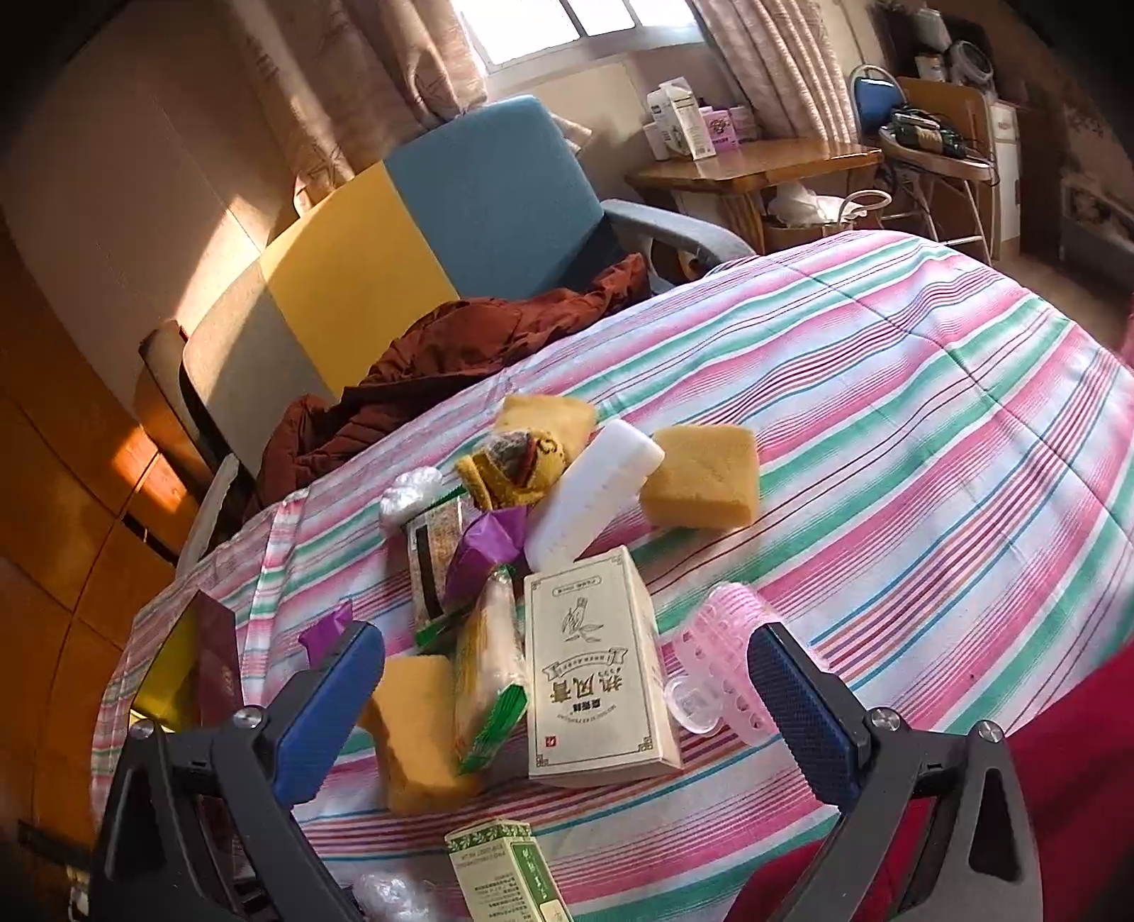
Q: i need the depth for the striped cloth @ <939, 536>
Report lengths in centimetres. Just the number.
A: 16.8
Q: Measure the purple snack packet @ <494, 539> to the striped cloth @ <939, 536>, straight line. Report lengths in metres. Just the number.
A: 0.253
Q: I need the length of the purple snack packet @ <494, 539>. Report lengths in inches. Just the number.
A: 2.6
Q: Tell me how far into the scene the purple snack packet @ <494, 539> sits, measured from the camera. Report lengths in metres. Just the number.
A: 0.246
